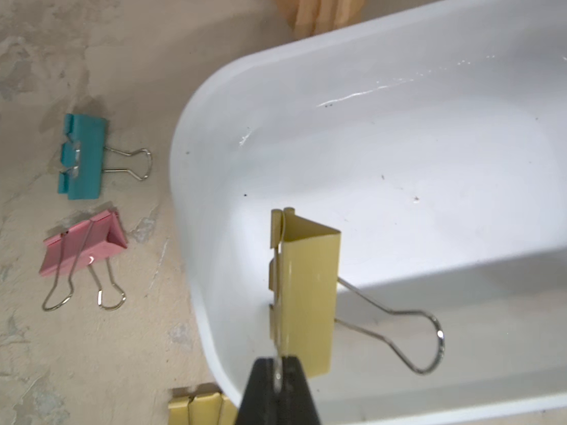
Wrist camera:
1. Someone directly behind the camera, looking where it looks, wants to face the pink clip at (106,242). Should they turn left or right?
Left.
2. Suppose a sheet of paper hides the photo's right half. Would most of the pink clip at (106,242) be hidden?
No.
